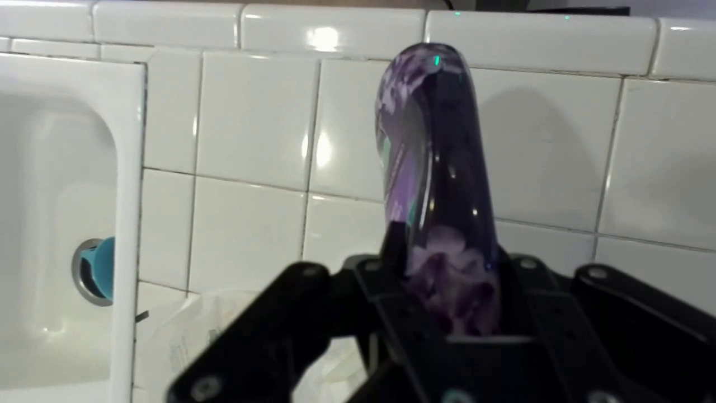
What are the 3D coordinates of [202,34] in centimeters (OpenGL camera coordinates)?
(-13.9, 14.8, -36.2)

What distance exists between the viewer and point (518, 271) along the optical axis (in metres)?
0.123

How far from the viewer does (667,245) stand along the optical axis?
288 mm

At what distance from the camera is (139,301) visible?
0.408 m

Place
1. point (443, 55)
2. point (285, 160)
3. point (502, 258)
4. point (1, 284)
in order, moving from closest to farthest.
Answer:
point (502, 258) < point (443, 55) < point (285, 160) < point (1, 284)

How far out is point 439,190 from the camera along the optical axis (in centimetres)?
14.7

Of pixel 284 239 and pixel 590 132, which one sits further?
pixel 284 239

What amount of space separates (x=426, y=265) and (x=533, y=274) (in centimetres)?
3.1

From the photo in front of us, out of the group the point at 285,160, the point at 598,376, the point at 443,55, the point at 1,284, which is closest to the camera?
the point at 598,376

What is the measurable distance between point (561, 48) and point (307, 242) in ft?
0.809

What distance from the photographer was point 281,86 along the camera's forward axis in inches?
13.74

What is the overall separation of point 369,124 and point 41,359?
70.0cm

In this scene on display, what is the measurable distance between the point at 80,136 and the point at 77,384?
0.380 meters

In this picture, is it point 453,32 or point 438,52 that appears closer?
point 438,52

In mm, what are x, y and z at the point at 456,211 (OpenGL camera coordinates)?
(34, -3, -143)

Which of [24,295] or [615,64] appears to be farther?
[24,295]

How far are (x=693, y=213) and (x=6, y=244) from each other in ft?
2.898

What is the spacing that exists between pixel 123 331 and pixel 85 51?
277mm

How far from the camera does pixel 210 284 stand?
1.269ft

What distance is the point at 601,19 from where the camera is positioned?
0.936 ft

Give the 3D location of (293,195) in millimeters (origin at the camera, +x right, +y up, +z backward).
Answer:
(-58, 6, -356)

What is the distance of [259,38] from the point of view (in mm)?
349

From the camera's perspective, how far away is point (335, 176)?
34.5 centimetres
